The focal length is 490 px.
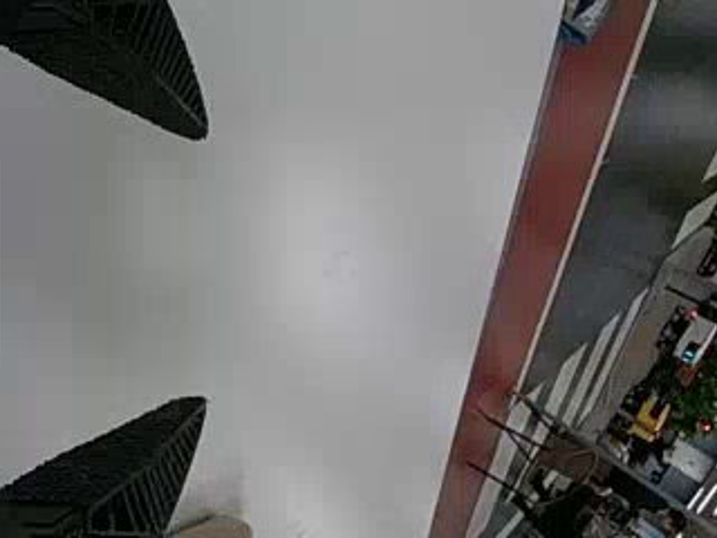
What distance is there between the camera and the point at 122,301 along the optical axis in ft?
0.902

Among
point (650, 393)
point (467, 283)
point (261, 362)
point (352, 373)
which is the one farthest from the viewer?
point (650, 393)

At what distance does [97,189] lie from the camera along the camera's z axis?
0.240 m

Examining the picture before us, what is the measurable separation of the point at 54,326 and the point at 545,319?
141.94 inches

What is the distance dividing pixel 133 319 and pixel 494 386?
3374 mm

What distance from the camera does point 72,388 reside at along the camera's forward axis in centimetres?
27.9

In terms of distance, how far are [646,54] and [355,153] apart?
10.098ft

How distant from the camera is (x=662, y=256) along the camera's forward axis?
5.587 meters

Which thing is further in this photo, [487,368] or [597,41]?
[487,368]

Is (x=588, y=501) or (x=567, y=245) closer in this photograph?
(x=567, y=245)

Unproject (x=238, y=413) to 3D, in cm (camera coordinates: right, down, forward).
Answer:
(-9.1, 11.1, 38.2)

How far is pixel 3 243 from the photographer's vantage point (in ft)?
0.737

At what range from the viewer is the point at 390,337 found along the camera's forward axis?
48.6 centimetres

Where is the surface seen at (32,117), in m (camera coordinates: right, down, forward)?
(-0.133, -0.062, 0.211)

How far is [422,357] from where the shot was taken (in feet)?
1.810

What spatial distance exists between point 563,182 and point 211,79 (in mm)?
2745

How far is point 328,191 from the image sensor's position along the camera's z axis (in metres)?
0.339

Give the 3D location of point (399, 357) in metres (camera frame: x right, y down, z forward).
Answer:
(0.045, 0.094, 0.516)

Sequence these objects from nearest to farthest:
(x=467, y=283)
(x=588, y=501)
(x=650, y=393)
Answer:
(x=467, y=283) < (x=588, y=501) < (x=650, y=393)

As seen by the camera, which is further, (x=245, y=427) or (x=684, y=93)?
(x=684, y=93)

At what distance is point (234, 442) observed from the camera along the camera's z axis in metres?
0.393

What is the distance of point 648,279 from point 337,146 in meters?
6.382

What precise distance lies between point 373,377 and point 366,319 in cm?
8.6
